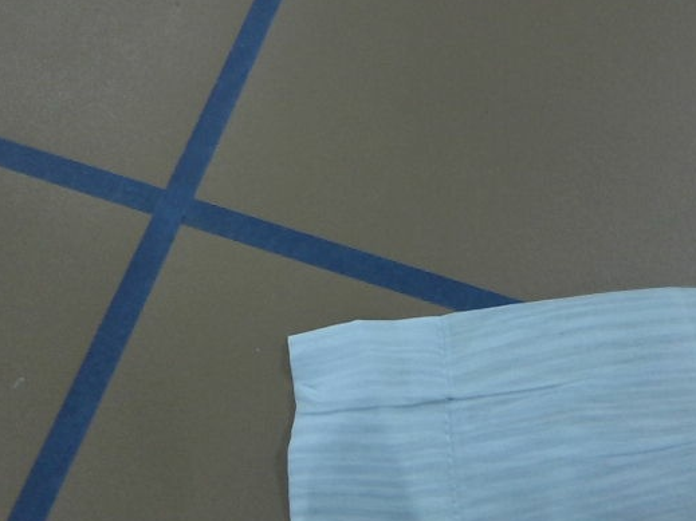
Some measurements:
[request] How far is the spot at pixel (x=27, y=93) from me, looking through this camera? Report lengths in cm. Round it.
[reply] 21
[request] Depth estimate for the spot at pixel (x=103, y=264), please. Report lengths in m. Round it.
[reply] 0.20
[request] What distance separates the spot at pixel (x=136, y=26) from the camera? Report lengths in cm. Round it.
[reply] 23
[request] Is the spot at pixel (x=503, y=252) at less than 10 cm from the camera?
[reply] no
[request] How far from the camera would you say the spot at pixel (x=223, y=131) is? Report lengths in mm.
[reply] 215
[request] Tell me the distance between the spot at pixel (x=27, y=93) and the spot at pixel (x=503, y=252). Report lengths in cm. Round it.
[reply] 17
